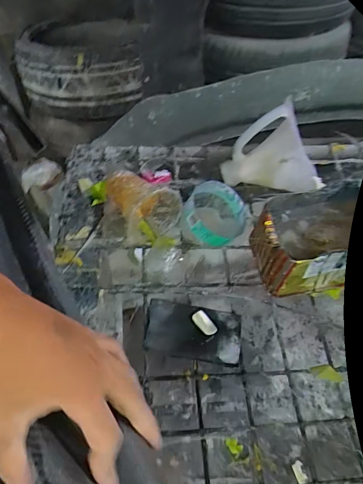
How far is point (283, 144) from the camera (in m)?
0.504
